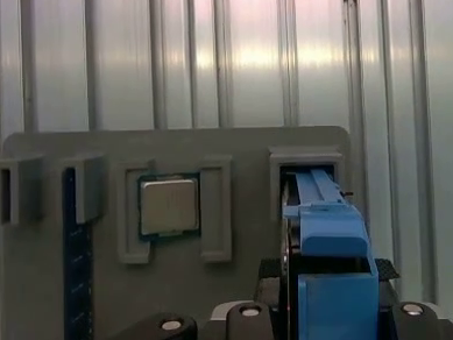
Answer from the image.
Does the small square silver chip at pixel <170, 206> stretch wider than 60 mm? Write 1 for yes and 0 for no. 0
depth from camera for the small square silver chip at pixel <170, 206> 0.26 m
